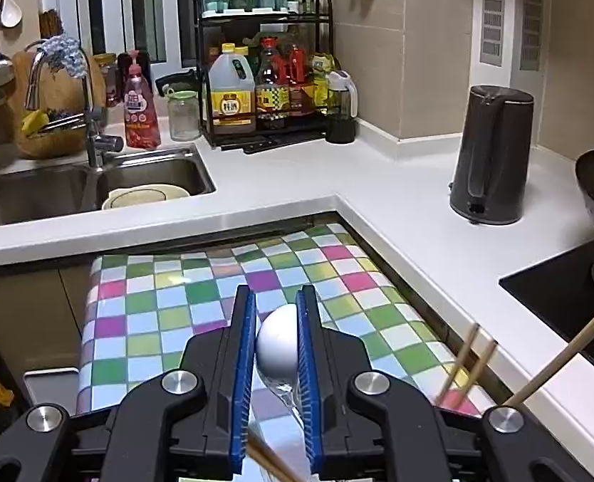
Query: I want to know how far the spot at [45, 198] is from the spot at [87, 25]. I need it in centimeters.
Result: 57.3
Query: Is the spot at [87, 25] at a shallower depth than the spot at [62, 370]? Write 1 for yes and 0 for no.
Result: 0
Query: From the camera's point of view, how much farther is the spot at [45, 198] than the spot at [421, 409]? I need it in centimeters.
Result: 101.5
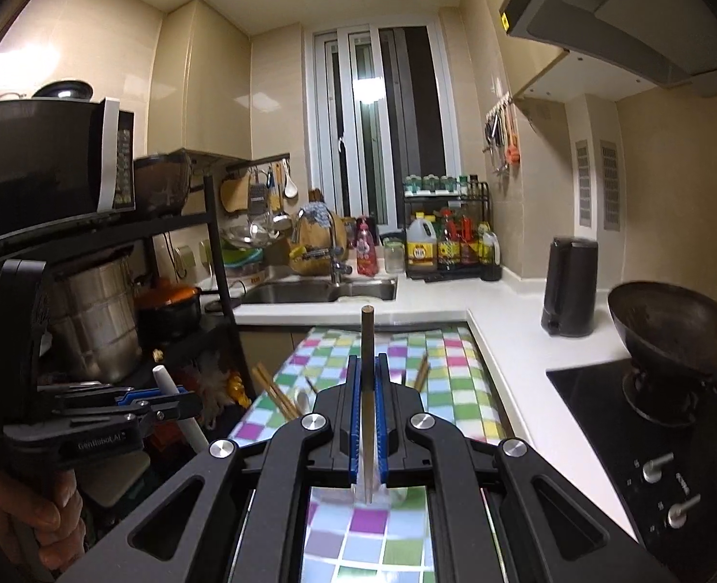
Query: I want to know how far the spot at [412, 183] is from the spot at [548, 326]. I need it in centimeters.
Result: 84.6
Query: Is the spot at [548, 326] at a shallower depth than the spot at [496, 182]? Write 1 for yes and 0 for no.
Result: 1
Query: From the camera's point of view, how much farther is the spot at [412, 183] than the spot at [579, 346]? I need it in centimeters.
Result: 66.9
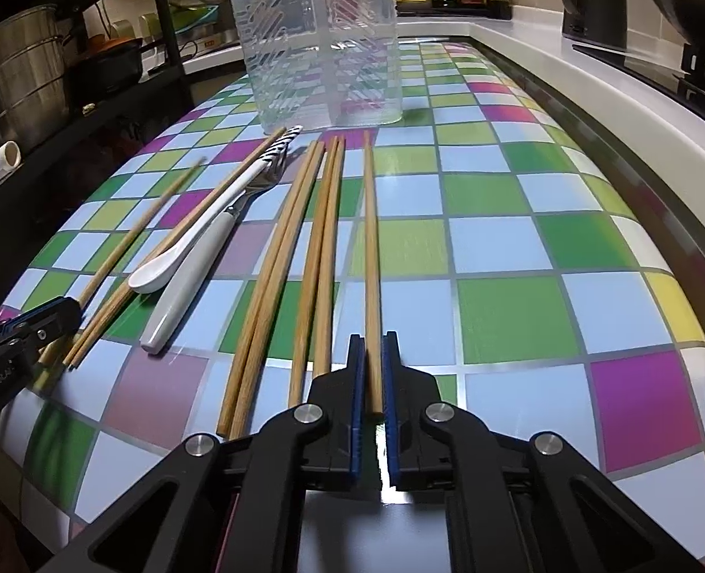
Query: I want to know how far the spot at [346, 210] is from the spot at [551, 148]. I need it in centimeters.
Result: 17.3
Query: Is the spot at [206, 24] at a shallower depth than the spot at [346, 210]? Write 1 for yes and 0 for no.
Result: 0
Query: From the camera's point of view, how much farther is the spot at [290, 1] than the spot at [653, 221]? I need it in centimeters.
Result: 3.1
